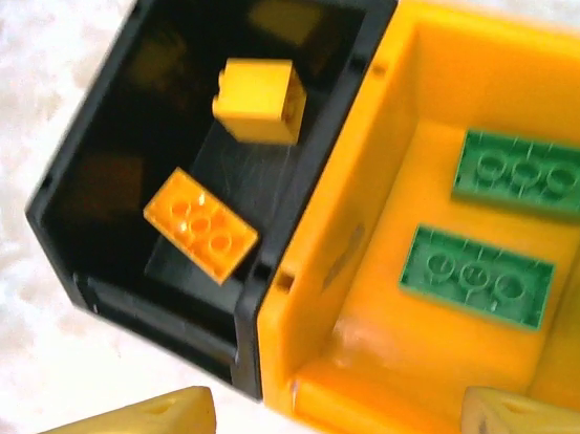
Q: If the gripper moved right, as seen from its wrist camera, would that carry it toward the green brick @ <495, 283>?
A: yes
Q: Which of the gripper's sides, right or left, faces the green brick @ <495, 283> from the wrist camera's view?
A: right
